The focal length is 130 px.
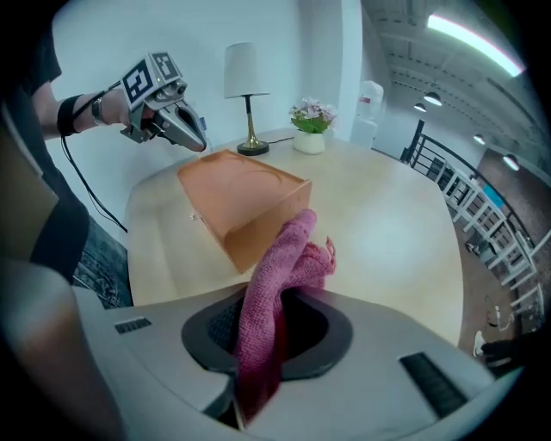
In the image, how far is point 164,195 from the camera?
31.5cm

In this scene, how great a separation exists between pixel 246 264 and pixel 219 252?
0.186ft

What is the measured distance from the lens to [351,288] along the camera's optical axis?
14.7cm

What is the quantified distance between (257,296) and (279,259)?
2.6 cm

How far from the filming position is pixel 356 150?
0.519 m

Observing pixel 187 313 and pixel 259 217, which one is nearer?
pixel 187 313

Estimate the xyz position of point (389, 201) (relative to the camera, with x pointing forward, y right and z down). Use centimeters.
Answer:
(26.1, 29.4, -4.3)

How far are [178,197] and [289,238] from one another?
0.342 m

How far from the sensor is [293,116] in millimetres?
415

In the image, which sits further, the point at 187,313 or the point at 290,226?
the point at 290,226

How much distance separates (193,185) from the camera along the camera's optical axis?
20.0 cm

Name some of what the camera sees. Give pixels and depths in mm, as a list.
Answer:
- cloth [278, 280]: 73 mm

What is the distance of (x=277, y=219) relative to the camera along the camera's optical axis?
15.6cm

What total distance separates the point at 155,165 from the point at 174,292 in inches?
22.92

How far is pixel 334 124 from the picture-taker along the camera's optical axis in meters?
0.366

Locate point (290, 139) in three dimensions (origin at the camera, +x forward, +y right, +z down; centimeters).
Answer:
(61.2, 9.4, -41.7)

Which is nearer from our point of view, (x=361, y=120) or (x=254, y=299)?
(x=254, y=299)

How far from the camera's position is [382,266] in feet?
0.527
